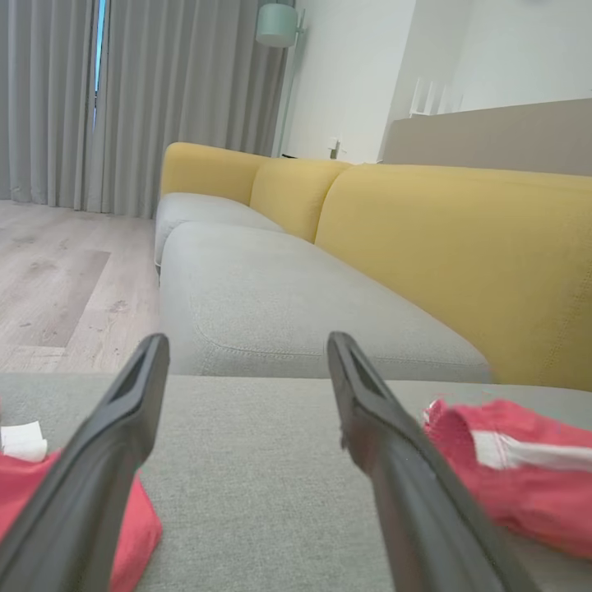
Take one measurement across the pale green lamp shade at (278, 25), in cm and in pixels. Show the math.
Actual size: about 29.6 cm
Edge pixels: (255, 24), (298, 26)
Size in the image = sqrt((298 - 255)^2 + (26 - 24)^2) = 43 px
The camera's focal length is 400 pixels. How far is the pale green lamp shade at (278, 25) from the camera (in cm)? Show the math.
Distance = focal length * actual size / size in the image = 400 * 29.6 / 43 = 275.3 cm
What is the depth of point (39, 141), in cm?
311.3
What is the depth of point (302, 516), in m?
0.248
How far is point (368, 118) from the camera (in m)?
1.919
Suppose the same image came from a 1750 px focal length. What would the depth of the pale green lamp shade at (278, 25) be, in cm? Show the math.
Distance = focal length * actual size / size in the image = 1750 * 29.6 / 43 = 1204.7 cm
